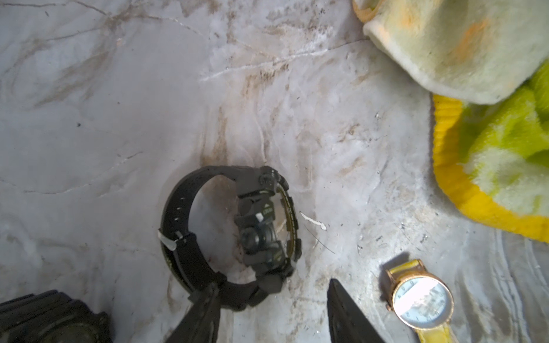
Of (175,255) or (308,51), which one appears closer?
(175,255)

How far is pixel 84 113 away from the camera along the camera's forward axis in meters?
0.14

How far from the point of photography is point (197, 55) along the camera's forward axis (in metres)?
0.14

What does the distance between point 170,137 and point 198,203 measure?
4.8 cm

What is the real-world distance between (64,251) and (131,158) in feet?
0.27

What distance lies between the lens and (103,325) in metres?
0.12

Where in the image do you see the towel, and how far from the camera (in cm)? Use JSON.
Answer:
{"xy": [479, 57], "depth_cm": 9.0}

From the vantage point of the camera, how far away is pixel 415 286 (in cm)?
11.0

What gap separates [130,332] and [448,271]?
0.21 metres

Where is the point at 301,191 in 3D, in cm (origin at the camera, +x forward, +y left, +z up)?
(12.8, -1.7, -1.2)

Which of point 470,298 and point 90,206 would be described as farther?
point 90,206

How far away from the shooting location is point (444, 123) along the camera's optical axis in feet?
0.39

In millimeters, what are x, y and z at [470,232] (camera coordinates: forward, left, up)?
(119, -116, -34)

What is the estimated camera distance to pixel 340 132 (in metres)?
0.13

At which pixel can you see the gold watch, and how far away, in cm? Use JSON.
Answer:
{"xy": [422, 303], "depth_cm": 10.9}

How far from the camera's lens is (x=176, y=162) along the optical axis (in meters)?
0.14

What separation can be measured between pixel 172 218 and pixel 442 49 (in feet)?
0.54

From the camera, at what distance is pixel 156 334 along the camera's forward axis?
13.0 centimetres
